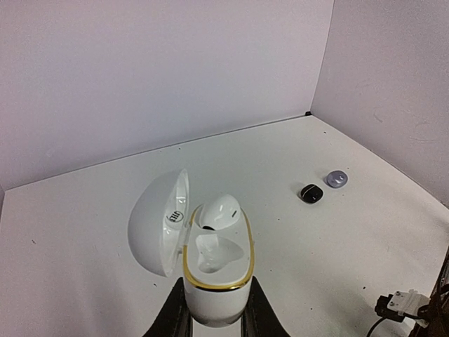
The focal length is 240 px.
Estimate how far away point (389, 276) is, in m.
0.35
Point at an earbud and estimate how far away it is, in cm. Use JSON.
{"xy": [220, 213], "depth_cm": 8.6}
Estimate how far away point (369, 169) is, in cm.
65.3
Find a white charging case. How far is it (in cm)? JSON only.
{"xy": [217, 256], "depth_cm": 7.2}
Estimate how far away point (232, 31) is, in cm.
58.2
